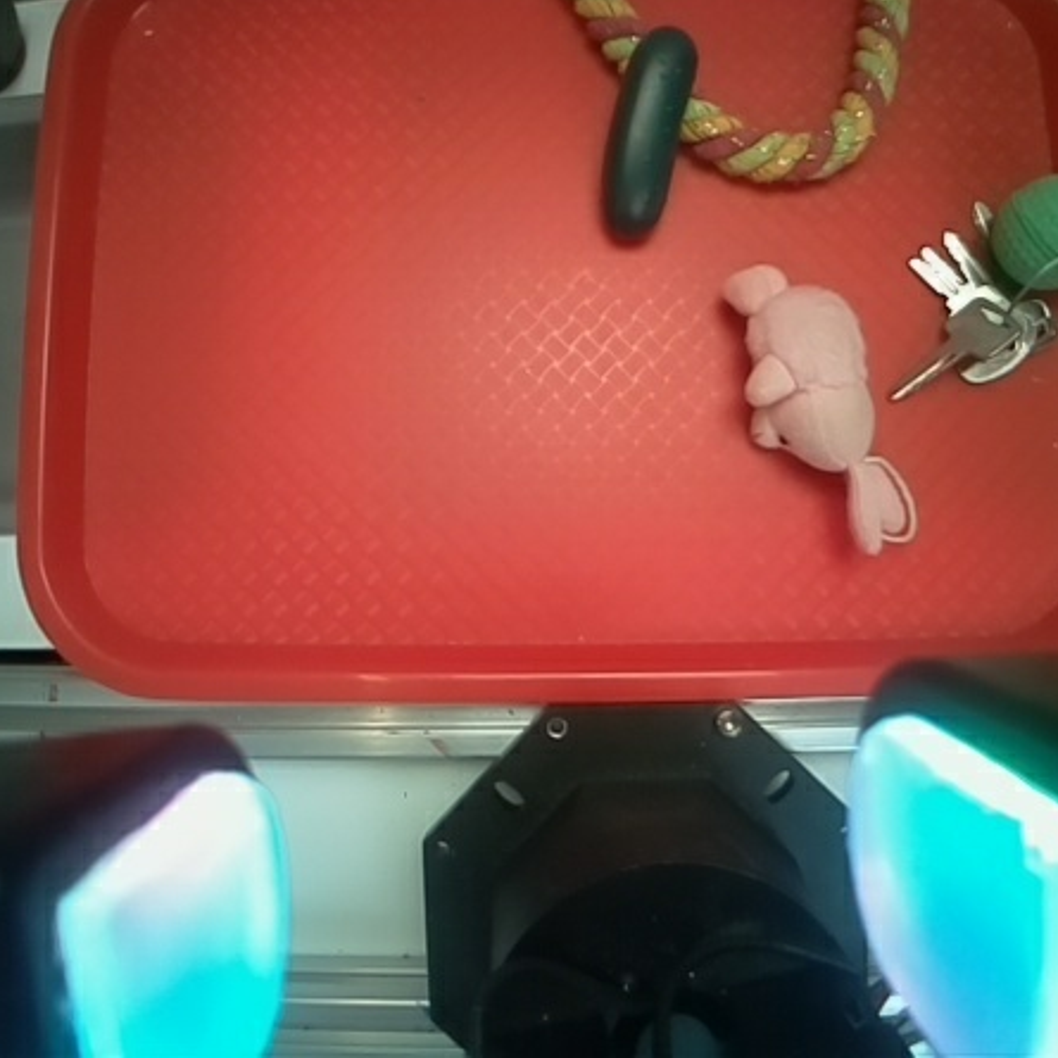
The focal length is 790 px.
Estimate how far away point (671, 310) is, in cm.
29.0
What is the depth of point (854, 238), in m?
0.294
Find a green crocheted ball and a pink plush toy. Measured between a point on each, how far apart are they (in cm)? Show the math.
Green crocheted ball: at (1052, 231), depth ≈ 25.9 cm
Pink plush toy: at (811, 379), depth ≈ 25.5 cm
Difference across the image ≈ 10.1 cm
Depth difference = 25.9 - 25.5 = 0.4 cm
Straight-line distance = √(difference across the image² + depth difference²) = √(10.1² + 0.4²) = 10.1 cm
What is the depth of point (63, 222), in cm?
27.6
